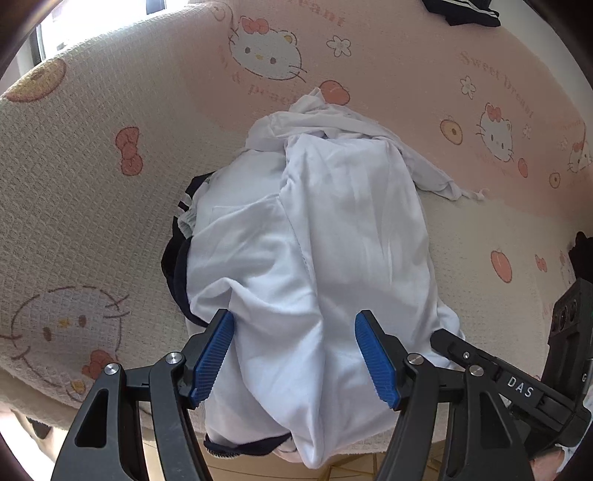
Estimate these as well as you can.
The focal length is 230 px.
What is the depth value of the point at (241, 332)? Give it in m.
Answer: Approx. 0.114 m.
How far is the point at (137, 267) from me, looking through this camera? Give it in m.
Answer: Approx. 0.186 m.
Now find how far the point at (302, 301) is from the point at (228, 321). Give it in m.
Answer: Approx. 0.038 m.
